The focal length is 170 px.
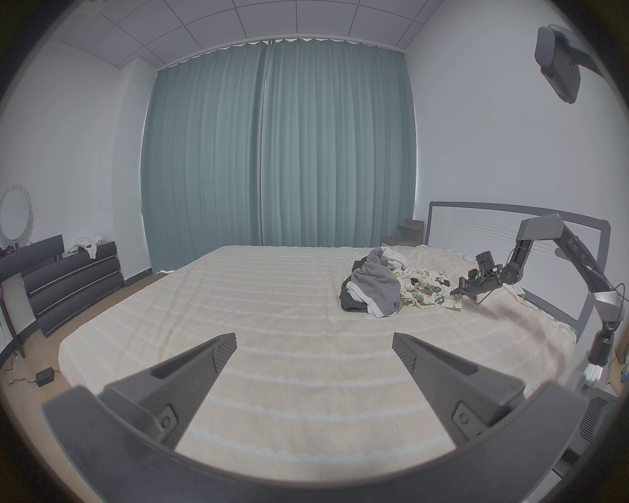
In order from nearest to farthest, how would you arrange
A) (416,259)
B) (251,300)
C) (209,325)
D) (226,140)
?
(209,325)
(251,300)
(416,259)
(226,140)

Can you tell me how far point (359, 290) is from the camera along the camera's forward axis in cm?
60.7

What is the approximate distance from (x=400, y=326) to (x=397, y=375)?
18.6 cm

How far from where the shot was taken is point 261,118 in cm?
141.4

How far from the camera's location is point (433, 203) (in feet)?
4.520

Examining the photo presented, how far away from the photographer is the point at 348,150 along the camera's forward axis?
1552 millimetres

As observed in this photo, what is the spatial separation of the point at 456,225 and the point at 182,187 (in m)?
2.715

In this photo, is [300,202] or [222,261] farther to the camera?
[300,202]

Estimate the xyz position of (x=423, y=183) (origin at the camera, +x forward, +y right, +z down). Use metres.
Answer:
(1.527, 1.157, -0.719)

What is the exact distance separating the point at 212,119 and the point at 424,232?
2.564 m

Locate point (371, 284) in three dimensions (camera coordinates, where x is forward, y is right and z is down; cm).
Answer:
(60.6, 21.1, 12.4)

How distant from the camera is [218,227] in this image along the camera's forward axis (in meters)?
1.698

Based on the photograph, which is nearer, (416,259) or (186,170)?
(416,259)

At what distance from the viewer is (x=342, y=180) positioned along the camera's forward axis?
5.346ft

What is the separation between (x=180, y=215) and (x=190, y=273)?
4.266 ft

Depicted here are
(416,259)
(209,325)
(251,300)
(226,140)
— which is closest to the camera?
(209,325)

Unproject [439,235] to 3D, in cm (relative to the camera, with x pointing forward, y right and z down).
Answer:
(129.8, 111.2, -13.6)

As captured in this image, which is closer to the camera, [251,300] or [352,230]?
[251,300]

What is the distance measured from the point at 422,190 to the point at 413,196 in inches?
5.79

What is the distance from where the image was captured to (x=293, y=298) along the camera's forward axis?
651 mm

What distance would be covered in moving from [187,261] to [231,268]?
1.382 meters

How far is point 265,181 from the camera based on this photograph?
5.212 ft

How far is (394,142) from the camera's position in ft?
5.098
